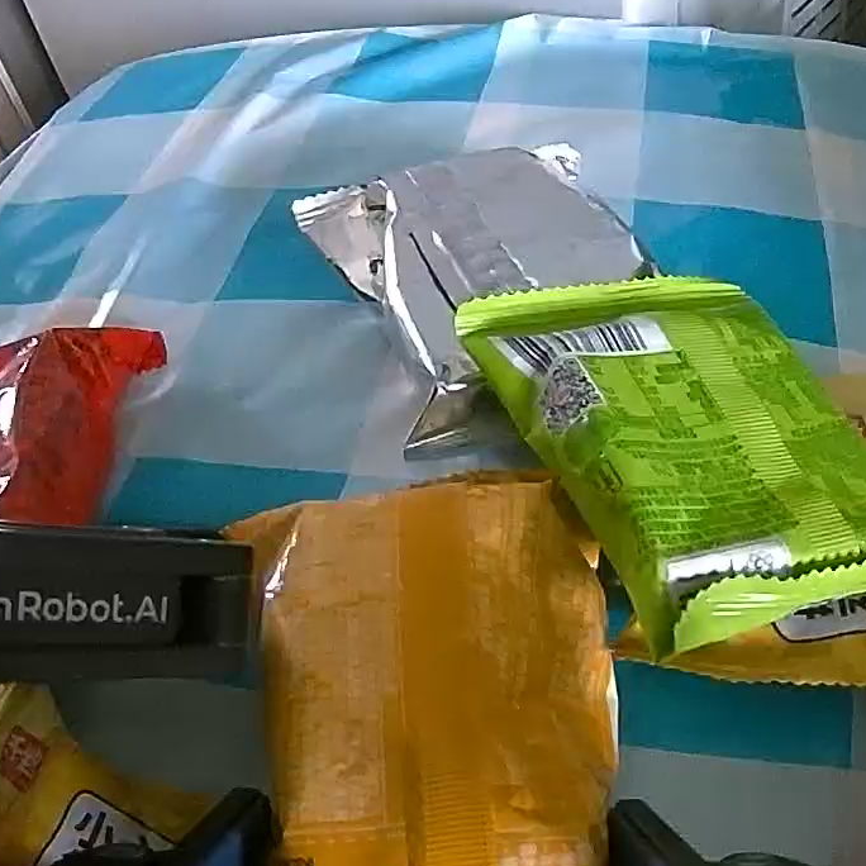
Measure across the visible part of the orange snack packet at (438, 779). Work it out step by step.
Actual span ≈ 4.7 cm
Edge pixels: (272, 790), (616, 769)
Span in pixels = sqrt((616 - 272)^2 + (790 - 769)^2) = 345 px
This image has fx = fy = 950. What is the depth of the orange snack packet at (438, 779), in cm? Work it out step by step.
Depth = focal length * actual span / span in pixels = 950 * 4.7 / 345 = 12.9 cm
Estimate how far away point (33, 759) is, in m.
0.164
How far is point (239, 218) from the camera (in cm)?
27.0
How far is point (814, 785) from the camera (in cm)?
16.4
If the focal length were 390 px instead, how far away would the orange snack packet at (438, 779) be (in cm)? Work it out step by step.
Depth = focal length * actual span / span in pixels = 390 * 4.7 / 345 = 5.3 cm
